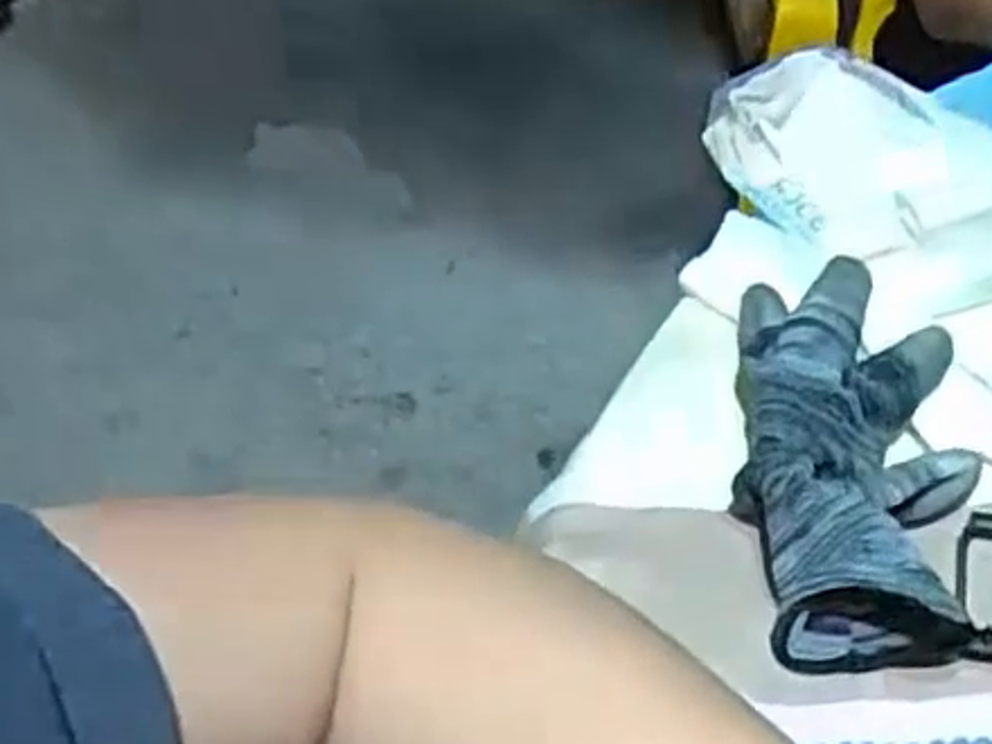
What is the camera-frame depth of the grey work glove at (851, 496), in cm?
41.7
